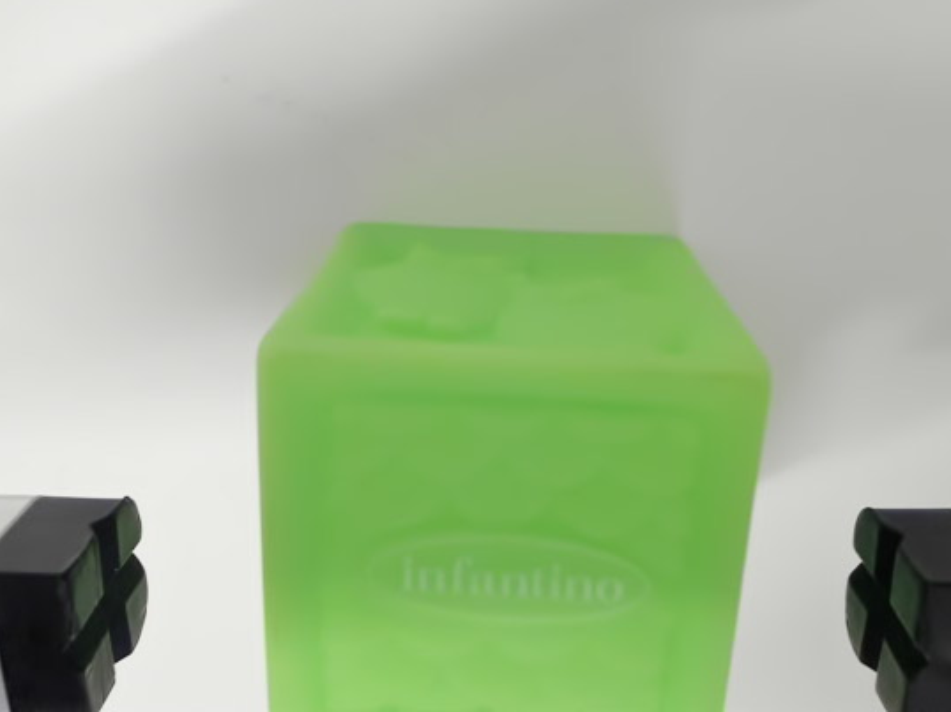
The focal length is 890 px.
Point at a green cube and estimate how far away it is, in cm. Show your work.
Position in the image: (511, 421)
Opposite edges: (262, 468), (755, 468)
Size in the image = 755 - 262 = 493 px
Physical size ≈ 5.2 cm
Depth = focal length * physical size / size in the image = 890 * 5.2 / 493 = 9.4 cm
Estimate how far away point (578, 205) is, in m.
0.14
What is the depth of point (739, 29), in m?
0.13
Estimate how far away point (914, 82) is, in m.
0.13
